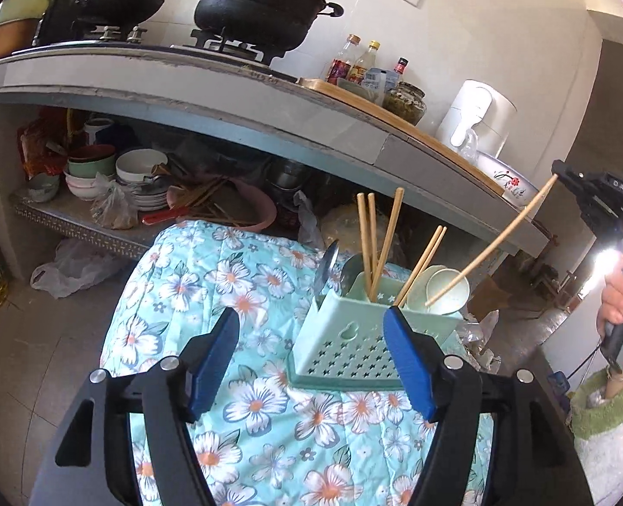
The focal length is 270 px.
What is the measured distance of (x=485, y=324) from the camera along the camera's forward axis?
50.87 inches

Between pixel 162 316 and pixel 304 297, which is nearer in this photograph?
pixel 162 316

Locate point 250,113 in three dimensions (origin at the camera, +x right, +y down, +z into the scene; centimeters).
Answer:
(-8.3, -18.7, 31.5)

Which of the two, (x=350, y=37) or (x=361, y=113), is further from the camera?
(x=350, y=37)

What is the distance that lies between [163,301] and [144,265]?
0.09 meters

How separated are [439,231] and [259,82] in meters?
0.31

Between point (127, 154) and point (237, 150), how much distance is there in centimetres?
33.9

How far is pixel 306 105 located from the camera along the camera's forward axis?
1.042ft

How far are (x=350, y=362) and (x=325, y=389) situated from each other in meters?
0.06

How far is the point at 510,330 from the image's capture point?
1765 millimetres

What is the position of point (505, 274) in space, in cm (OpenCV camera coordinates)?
(267.8, 31.3, 294.1)

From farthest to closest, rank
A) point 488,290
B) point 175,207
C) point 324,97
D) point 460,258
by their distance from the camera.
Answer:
point 488,290
point 460,258
point 175,207
point 324,97

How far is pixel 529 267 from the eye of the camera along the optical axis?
3.25 metres

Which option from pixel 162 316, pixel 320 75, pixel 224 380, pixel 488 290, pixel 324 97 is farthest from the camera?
pixel 488 290

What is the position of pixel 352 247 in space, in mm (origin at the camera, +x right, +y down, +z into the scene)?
(101, -14, 654)

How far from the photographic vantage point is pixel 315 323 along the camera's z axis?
0.27 meters

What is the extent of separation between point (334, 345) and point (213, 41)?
683mm

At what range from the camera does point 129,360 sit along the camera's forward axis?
0.739 ft

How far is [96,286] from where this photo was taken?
27.86 inches

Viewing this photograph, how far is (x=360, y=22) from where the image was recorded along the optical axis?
623 mm

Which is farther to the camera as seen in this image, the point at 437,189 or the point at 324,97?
the point at 437,189

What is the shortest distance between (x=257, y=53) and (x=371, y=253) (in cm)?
54.3

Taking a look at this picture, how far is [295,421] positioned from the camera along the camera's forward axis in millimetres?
255
